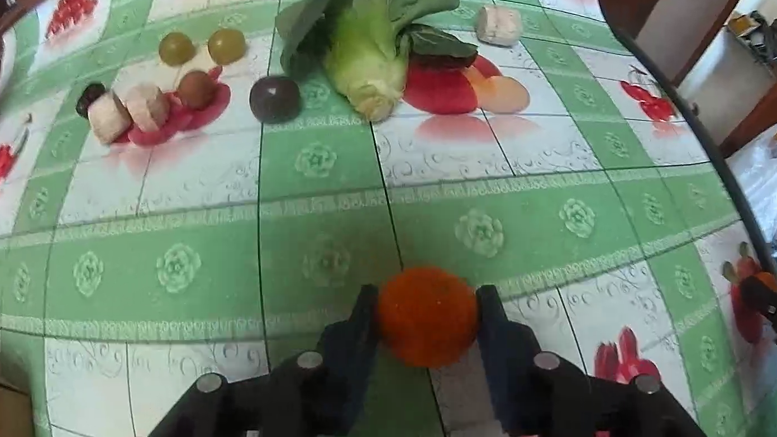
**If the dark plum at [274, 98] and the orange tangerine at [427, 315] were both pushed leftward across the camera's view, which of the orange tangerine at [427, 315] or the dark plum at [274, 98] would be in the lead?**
the dark plum

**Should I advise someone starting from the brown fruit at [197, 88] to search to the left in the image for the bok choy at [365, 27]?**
no

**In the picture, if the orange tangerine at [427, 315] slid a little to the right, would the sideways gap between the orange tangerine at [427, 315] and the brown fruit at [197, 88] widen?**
yes

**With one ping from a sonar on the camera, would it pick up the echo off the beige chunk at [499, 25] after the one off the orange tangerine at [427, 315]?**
yes

